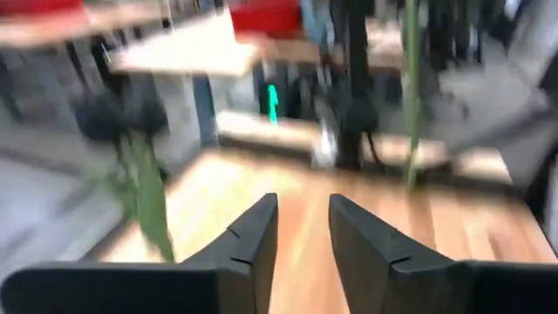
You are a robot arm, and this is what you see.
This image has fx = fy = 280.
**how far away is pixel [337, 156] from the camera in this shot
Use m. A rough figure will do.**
About 0.67m.

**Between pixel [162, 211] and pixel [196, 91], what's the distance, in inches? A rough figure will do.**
About 62in.

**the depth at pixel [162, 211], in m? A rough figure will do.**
About 0.25m.

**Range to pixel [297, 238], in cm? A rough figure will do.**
About 50cm.

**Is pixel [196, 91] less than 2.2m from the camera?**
Yes.

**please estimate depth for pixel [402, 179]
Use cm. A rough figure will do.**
About 62cm.

